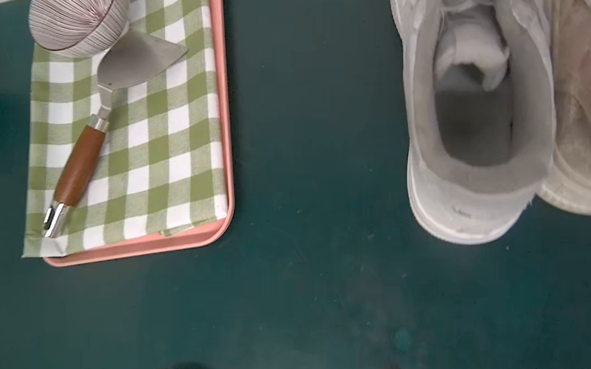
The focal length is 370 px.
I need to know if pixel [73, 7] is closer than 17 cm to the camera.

no

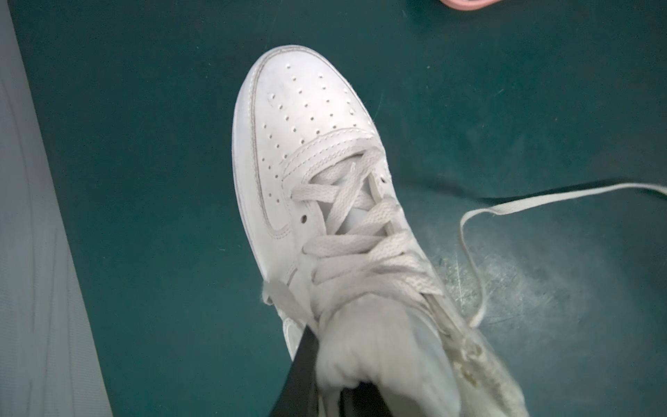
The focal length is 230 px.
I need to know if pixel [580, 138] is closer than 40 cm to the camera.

yes

